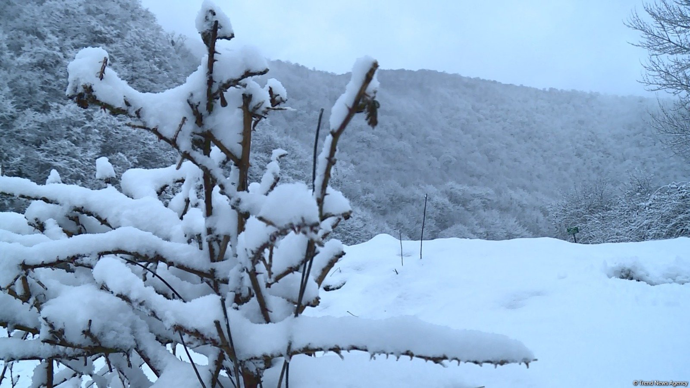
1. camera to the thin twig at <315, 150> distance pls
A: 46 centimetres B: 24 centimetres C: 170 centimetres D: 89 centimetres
D
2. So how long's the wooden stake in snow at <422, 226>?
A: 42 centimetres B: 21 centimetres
A
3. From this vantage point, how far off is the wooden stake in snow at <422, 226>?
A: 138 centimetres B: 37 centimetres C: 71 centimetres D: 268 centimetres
D
